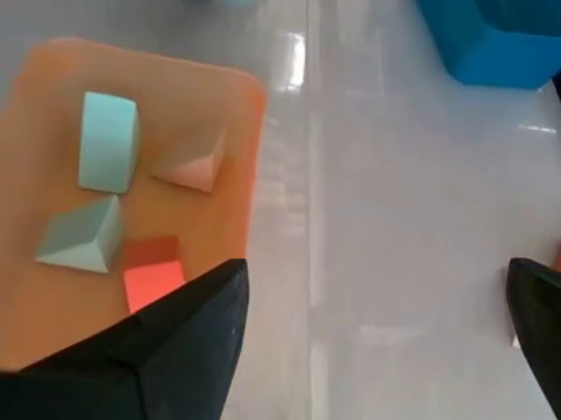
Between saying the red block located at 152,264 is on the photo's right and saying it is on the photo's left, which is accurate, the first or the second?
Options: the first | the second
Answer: the second
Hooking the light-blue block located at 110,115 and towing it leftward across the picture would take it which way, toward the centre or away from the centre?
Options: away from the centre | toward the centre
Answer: away from the centre
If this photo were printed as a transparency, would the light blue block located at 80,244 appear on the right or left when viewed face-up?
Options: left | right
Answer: left
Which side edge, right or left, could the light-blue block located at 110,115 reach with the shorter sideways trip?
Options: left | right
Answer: left
